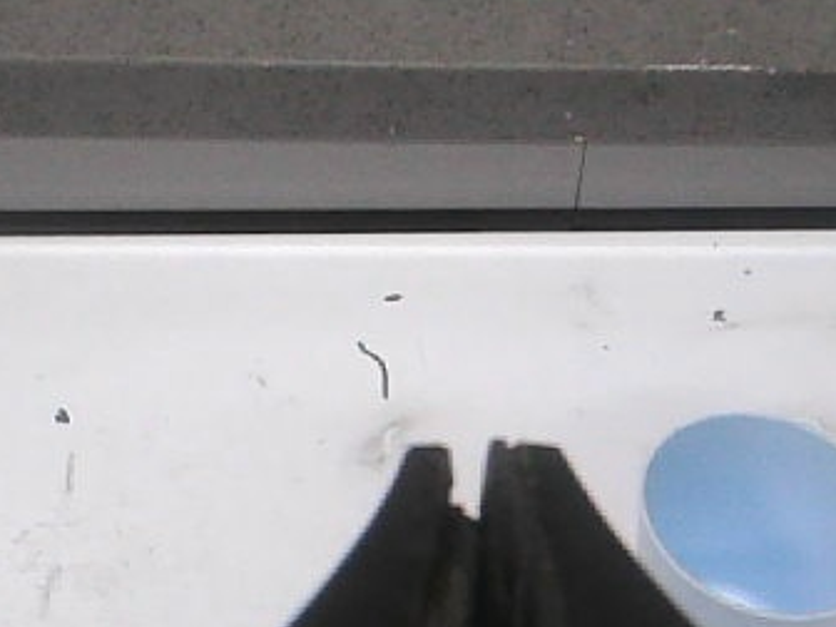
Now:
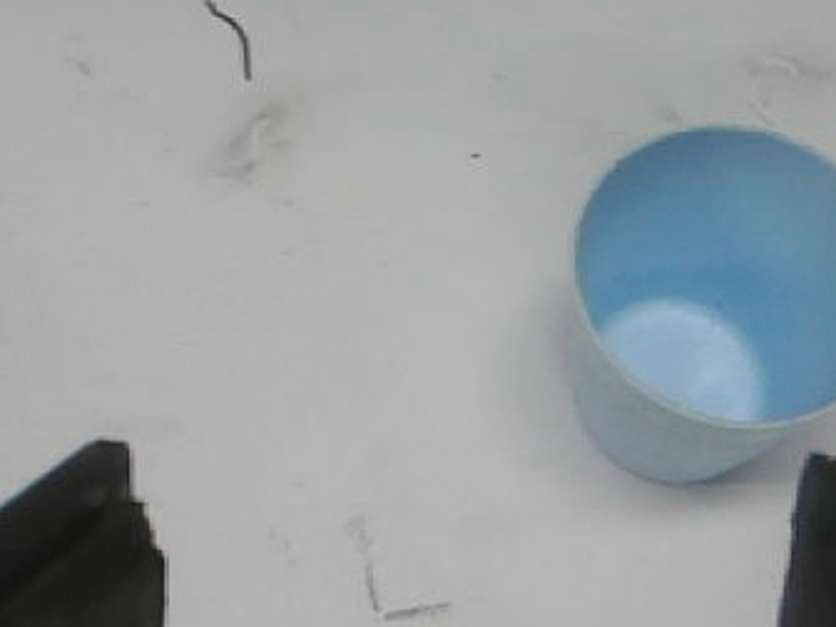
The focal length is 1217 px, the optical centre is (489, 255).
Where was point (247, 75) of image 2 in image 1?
[385, 395]
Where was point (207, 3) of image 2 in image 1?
[358, 344]
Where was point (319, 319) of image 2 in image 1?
hidden
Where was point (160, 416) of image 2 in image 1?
out of view
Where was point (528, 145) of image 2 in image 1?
[604, 463]
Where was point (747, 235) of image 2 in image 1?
[781, 517]
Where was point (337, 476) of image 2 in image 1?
out of view
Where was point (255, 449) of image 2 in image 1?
out of view
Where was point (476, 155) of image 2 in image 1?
hidden
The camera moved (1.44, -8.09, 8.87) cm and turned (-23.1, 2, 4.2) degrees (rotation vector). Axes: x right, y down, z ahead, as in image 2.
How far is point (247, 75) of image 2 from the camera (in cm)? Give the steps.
Match in image 1: (385, 395)
Lens distortion: small
Without the rotation = (385, 395) rotated by (23.1, -2, -4.2) degrees = (329, -97)
Shift in y = -97 - 75 = -172 px
Pixels from centre = -97 - 255 = -352 px
Depth = (focal length · move down - pixels from centre · move ahead) / shift = (1217 · (-8.09) - (-352) · 8.87) / (-172) = (-9845.53 - (-3122.24)) / (-172) = -6723.29 / (-172) = 39.1 cm
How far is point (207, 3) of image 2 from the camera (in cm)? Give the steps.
Match in image 1: (358, 344)
Lens distortion: small
Without the rotation = (358, 344) rotated by (23.1, -2, -4.2) degrees = (295, -150)
Shift in y = -150 - 3 = -153 px
Pixels from centre = -150 - 255 = -405 px
Depth = (focal length · move down - pixels from centre · move ahead) / shift = (1217 · (-8.09) - (-405) · 8.87) / (-153) = (-9845.53 - (-3592.35)) / (-153) = -6253.18 / (-153) = 40.9 cm
